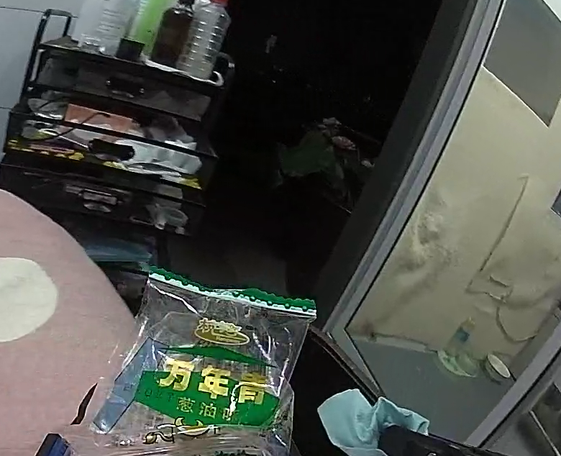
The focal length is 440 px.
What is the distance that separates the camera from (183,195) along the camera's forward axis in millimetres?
695

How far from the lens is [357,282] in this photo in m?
1.729

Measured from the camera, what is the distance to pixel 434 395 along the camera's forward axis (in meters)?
1.728

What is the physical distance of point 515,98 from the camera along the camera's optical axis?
1585 mm

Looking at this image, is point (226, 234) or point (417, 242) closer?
point (417, 242)

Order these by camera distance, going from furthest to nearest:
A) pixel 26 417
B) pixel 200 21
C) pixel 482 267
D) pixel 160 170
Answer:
pixel 482 267, pixel 200 21, pixel 160 170, pixel 26 417

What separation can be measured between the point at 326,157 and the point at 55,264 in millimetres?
1921

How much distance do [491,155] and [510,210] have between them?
1.087ft

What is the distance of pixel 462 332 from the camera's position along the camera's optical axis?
2122 mm

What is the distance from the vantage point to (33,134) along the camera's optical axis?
61.2 cm

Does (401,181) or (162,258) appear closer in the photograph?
(162,258)

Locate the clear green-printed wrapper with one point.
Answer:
(204, 380)

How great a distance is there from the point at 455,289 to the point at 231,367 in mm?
2033

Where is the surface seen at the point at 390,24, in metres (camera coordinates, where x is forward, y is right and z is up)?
(2.302, 0.681, 1.174)

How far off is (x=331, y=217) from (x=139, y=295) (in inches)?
58.27

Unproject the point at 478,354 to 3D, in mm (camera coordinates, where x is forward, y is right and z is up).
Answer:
(2269, 1156, -629)

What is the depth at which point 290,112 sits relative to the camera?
9.245 feet

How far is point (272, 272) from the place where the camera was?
2314 millimetres
